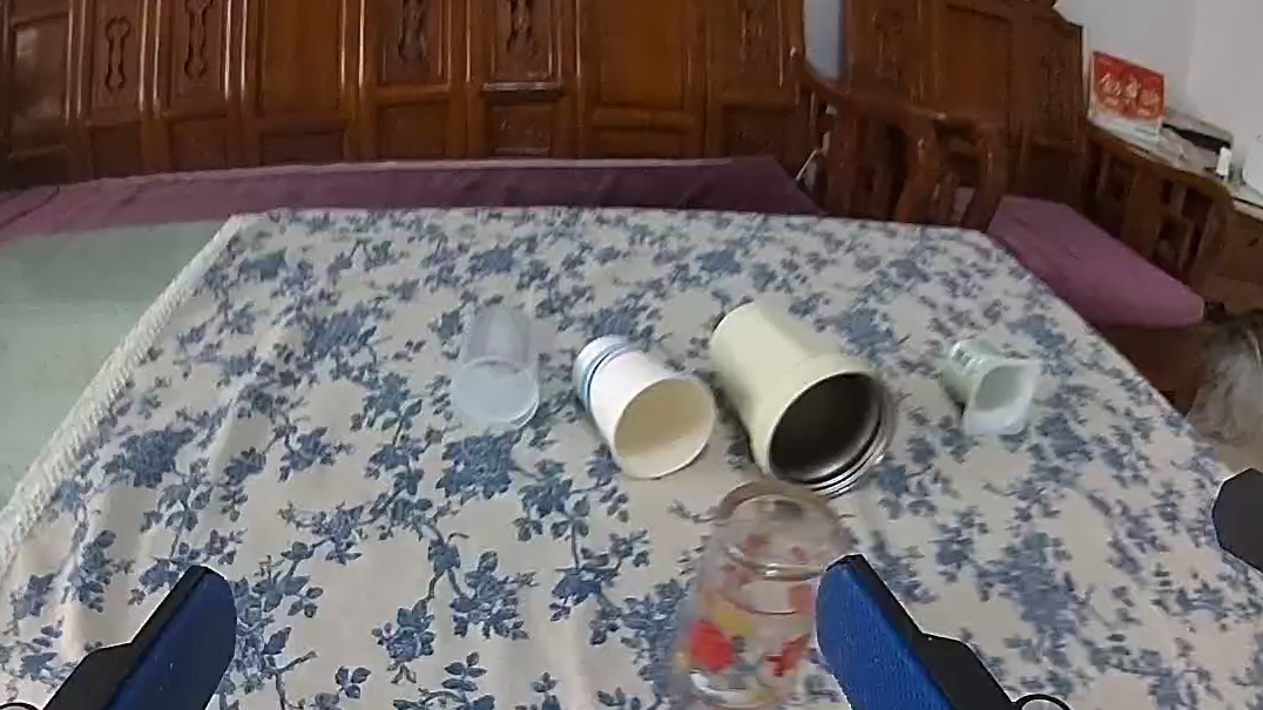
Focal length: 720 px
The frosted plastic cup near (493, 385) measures 2.1 inches across.
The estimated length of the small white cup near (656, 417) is 3.9 inches.
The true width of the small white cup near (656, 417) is 2.5 inches.
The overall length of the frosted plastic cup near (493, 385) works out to 3.5 inches.
